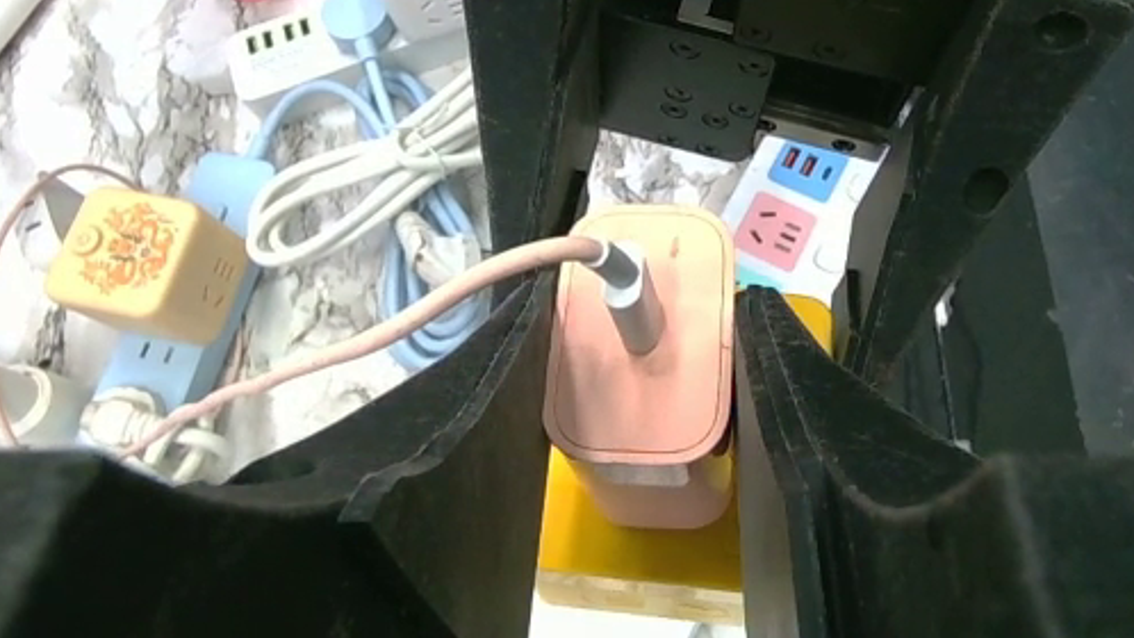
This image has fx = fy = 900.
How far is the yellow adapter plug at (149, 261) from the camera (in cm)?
39.5
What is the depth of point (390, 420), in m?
0.088
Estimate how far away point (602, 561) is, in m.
0.163
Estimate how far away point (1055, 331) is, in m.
0.456
